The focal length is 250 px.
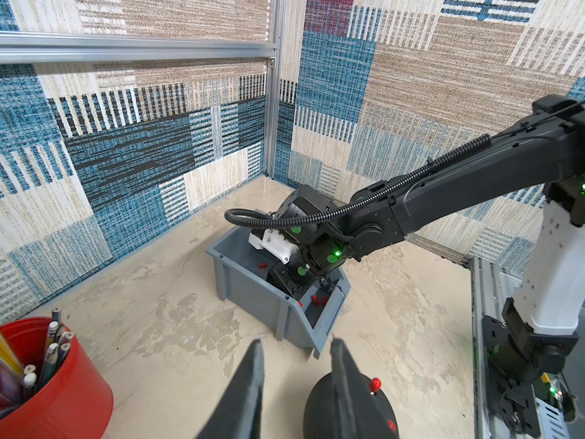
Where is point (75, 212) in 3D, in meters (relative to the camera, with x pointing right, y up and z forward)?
(-0.403, 0.013, 0.469)

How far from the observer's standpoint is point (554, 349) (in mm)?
360

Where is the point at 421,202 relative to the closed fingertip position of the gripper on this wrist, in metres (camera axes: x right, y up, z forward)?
(0.154, 0.068, 0.196)

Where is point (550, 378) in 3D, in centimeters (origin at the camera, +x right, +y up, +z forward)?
(48.0, -27.7, 45.0)

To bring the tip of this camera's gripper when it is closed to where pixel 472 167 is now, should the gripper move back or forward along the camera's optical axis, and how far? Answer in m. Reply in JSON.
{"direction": "forward", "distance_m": 0.169}

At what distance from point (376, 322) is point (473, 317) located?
23.4cm

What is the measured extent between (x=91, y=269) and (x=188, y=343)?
0.917 feet

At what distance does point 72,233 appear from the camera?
18.80 inches

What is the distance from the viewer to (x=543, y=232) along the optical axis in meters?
0.323

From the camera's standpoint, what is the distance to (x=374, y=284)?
1.887 feet

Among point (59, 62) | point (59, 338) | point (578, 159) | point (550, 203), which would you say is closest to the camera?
point (578, 159)

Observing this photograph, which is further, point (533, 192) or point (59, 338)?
point (533, 192)

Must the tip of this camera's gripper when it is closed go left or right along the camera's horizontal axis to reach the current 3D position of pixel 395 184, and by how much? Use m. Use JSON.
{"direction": "right", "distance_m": 0.129}

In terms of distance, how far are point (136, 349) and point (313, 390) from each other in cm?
30.0

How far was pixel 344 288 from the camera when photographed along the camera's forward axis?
0.485m

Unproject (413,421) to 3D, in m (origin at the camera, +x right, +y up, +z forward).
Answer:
(0.187, -0.291, 0.381)

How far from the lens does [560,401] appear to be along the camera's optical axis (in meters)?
0.425

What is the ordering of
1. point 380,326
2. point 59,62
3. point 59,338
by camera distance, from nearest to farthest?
point 59,338
point 59,62
point 380,326

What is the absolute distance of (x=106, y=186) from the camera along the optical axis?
499 millimetres

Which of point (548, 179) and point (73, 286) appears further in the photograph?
point (73, 286)

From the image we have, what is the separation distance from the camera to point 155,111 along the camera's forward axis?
0.524 meters

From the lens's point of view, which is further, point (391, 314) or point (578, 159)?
point (391, 314)

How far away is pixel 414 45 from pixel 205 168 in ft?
1.968

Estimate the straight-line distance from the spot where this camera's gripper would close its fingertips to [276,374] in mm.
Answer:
368

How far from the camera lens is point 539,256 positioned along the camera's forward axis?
33.4 centimetres

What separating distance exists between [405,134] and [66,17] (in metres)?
0.693

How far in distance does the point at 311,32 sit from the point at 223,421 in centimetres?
80.1
